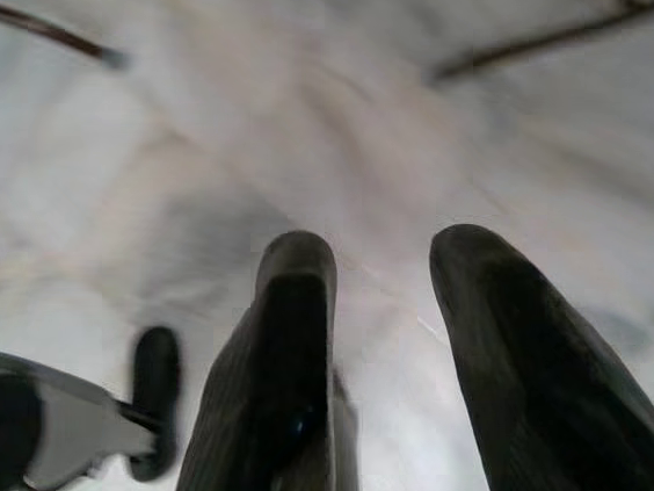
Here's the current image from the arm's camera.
Operator: So how far away from us is point (x=613, y=336) in this picture? Use metres.
Robot: 0.62
Operator: What's the camera's distance to point (x=151, y=343)? Use metres.
Robot: 0.64
Operator: How far back from the lens is point (x=107, y=274)? Use metres.
Robot: 0.66
Operator: What distance is there between point (x=107, y=274) and point (x=116, y=351)? Use metres.
Robot: 0.11
Operator: How much is the distance from point (x=613, y=336) to point (x=342, y=93)? Use metres.
Robot: 0.50
Operator: Does the gap between the lens and point (x=634, y=351) exceed 2m?
Robot: No.
Operator: What's the z-distance of point (x=116, y=351) from the camera? Use metres.
Robot: 0.65
